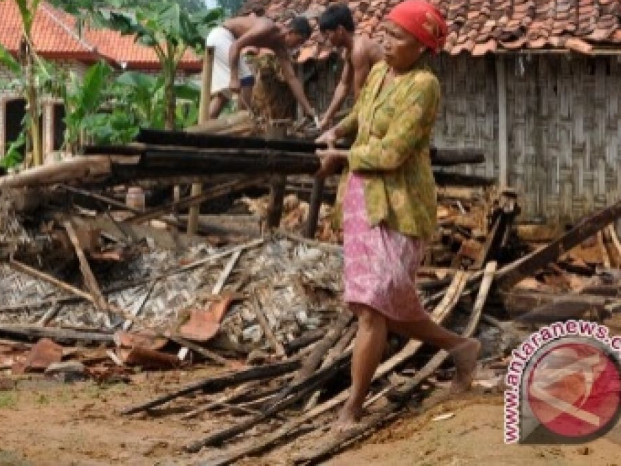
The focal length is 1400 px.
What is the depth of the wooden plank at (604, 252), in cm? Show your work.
Endpoints: (599, 230), (608, 268)
Physical size ≈ 33.9 cm
Apparent size = √((608 − 599)² + (268 − 230)²) = 39 px
Depth = focal length × physical size / apparent size = 1400 × 33.9 / 39 = 1216.9 cm
